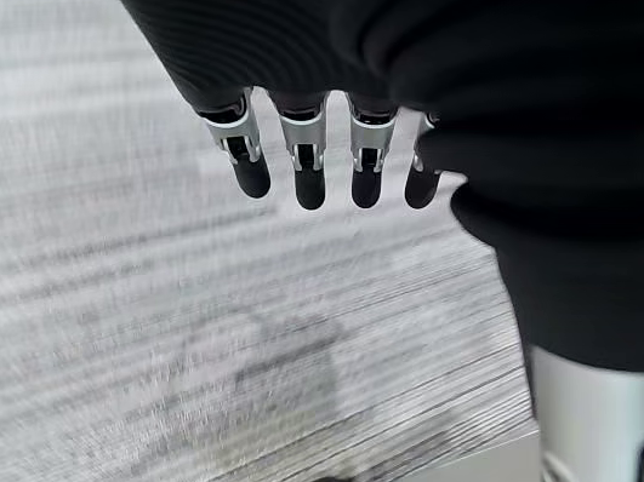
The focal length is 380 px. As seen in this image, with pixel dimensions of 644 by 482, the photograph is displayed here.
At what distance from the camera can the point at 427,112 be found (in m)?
0.06

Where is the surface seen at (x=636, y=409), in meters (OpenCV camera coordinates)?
(0.049, 0.026, 0.055)

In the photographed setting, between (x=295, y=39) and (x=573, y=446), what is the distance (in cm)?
8.7

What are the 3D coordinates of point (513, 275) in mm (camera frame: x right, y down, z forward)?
(31, 6, 61)

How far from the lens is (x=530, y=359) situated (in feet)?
0.22

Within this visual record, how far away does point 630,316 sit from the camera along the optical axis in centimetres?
5.0

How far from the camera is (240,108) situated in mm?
113

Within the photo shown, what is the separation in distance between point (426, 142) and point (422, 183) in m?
0.12

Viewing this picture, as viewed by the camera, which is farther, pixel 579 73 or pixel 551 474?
pixel 551 474

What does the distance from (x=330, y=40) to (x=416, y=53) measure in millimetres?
18

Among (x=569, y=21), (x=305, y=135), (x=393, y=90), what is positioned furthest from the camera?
(x=305, y=135)

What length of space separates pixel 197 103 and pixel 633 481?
12.0cm

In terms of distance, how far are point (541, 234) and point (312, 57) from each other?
5.0 cm

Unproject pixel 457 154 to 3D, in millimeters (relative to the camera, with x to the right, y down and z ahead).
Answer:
(21, -13, 61)

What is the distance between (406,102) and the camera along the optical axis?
0.217ft

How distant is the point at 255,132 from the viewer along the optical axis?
0.466 ft

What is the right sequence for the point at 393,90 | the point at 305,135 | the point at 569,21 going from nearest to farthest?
the point at 569,21
the point at 393,90
the point at 305,135

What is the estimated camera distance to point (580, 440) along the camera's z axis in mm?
62

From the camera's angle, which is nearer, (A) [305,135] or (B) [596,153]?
(B) [596,153]

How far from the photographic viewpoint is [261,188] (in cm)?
18.1

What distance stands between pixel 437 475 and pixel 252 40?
275 millimetres

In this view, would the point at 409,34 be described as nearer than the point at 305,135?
Yes

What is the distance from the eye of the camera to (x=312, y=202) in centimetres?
19.1
